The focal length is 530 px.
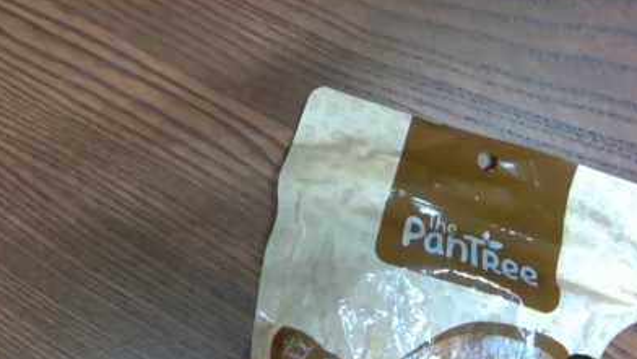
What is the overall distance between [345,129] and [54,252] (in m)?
0.14

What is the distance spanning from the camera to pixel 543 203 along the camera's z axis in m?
0.22

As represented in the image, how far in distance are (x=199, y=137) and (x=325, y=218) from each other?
6.8 cm

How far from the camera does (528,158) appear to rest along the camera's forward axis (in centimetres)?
22.6

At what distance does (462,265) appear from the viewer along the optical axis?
7.95 inches

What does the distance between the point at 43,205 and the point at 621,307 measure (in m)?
0.24

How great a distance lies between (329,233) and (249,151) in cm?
5.2

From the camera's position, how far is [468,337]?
0.20 metres

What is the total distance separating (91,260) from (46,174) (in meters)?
0.04

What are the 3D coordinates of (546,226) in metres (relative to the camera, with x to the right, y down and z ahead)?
(0.089, 0.019, 0.216)

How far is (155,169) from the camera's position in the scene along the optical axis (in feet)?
0.75

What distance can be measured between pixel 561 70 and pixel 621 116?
0.100ft

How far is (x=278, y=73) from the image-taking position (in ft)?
0.75

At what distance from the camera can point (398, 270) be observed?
0.20 metres

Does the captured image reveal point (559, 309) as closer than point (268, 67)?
Yes

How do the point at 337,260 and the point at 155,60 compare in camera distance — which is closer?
the point at 337,260

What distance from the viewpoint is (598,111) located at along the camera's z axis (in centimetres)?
22.8

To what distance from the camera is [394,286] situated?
0.660 feet

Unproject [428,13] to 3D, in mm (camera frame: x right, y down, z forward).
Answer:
(45, -69, 229)

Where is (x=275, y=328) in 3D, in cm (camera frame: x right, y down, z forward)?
(-1.8, 6.3, 21.9)

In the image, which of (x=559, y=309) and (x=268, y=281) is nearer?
(x=559, y=309)
